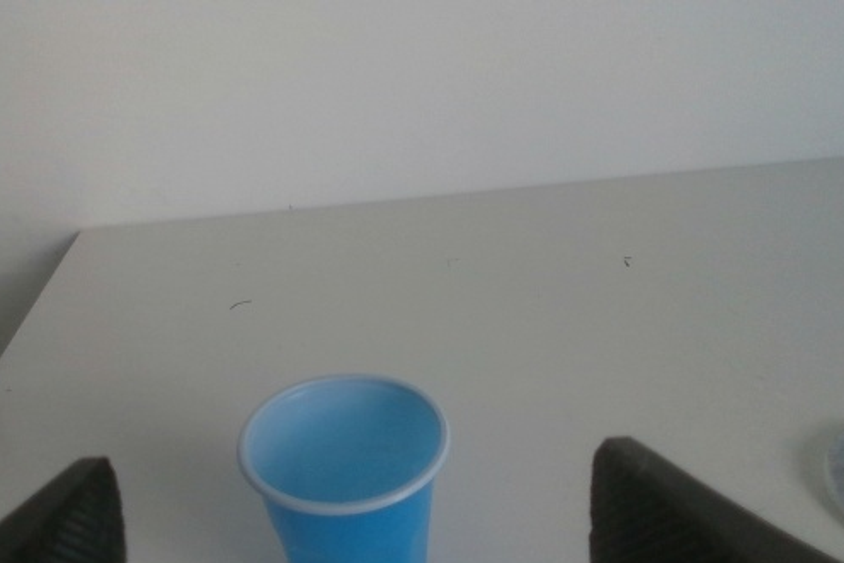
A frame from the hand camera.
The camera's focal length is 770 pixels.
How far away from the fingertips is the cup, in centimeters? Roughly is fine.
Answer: around 20 centimeters
